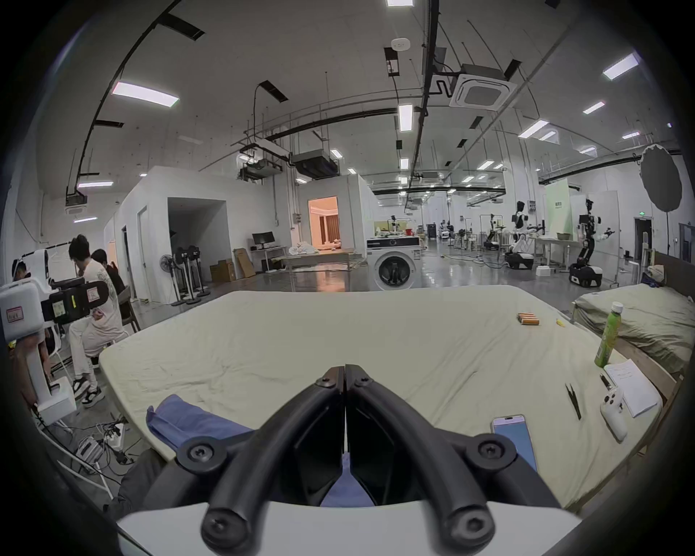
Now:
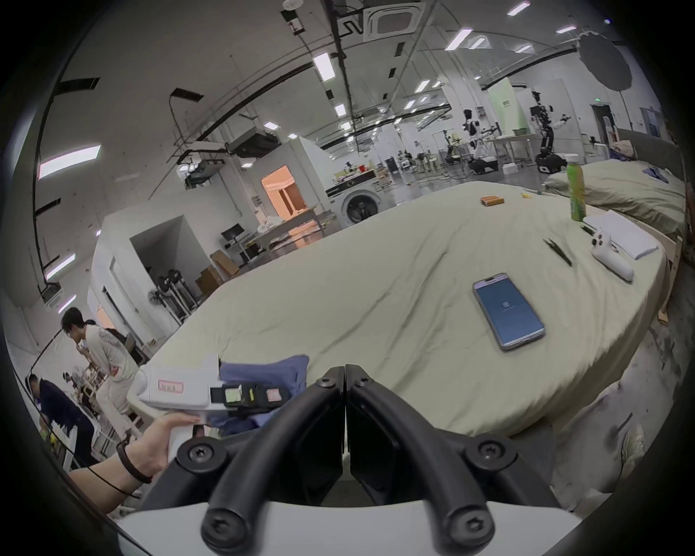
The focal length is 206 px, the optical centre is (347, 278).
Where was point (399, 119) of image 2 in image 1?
[453, 190]
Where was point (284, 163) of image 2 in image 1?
[336, 193]
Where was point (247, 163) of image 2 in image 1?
[302, 179]
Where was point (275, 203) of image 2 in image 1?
[312, 227]
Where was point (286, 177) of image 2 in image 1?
[332, 207]
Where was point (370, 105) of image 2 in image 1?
[431, 168]
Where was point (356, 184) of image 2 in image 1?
[398, 245]
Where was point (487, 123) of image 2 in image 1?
[534, 220]
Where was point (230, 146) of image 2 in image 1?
[293, 157]
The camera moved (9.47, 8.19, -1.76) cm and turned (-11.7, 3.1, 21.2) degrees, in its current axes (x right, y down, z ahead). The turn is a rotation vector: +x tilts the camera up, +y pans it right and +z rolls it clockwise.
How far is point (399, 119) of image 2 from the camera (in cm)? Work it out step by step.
Same point in image 1: (453, 190)
Lens distortion: too large to triangulate
Estimated depth ≈ 662.7 cm
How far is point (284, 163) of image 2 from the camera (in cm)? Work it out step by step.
Same point in image 1: (336, 193)
Lens distortion: too large to triangulate
Estimated depth ≈ 624.9 cm
